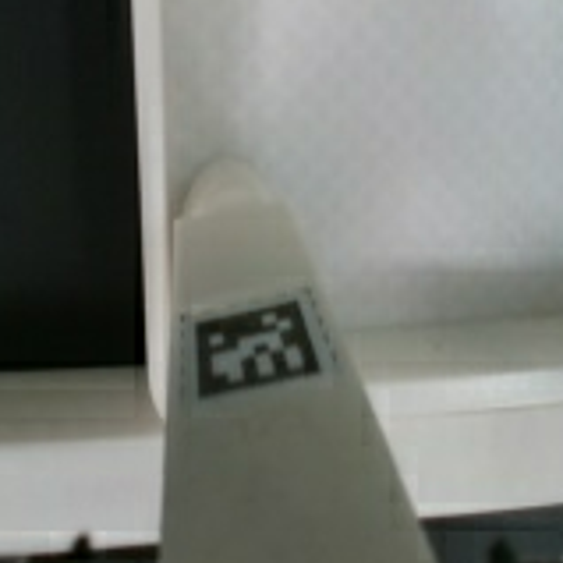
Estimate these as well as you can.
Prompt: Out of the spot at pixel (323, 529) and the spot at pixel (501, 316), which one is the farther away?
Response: spot at pixel (501, 316)

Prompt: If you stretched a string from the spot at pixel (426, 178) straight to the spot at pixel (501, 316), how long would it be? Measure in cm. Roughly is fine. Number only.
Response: 4

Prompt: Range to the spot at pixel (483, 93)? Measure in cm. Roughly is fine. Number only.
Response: 19

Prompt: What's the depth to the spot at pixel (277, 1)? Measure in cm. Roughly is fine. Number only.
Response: 17

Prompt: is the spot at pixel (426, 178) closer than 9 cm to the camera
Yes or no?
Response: no

